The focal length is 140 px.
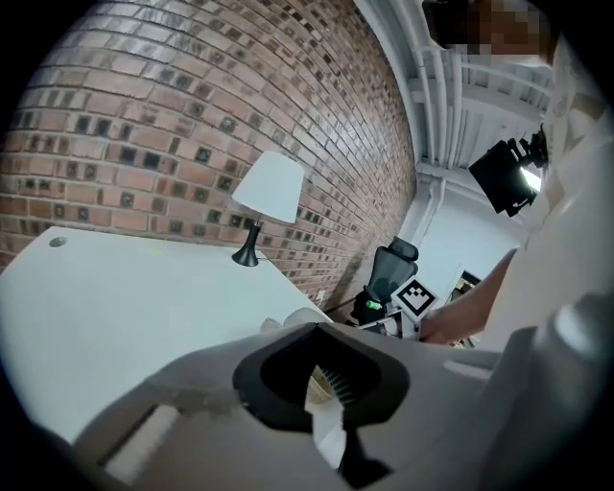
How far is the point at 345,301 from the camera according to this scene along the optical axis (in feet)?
6.19

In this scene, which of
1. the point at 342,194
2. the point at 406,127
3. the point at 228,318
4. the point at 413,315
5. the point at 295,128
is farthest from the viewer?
the point at 406,127

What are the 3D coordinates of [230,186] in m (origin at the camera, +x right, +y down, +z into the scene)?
(-0.270, -0.208, 0.435)

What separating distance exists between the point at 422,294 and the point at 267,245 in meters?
0.60

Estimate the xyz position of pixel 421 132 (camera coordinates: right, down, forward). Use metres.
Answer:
(1.533, -1.586, 1.379)

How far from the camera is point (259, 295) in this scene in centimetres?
35.7

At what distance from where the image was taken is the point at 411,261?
1.23 metres

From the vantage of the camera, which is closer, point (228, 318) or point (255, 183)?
point (228, 318)

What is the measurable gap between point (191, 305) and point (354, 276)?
1661 mm

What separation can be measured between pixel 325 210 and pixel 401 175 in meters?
1.28

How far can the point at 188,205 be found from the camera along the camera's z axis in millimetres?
367

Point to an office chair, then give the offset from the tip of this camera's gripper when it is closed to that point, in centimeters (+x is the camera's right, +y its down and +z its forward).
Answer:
(393, 265), offset (76.9, 11.0, 112.4)

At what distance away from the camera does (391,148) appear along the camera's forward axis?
1026mm

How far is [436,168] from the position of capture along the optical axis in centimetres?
155.6

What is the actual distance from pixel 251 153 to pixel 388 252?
127.9 cm

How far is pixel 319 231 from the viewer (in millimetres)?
865

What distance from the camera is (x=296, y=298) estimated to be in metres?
0.42

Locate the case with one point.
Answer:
[294,322]

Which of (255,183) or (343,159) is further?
(343,159)
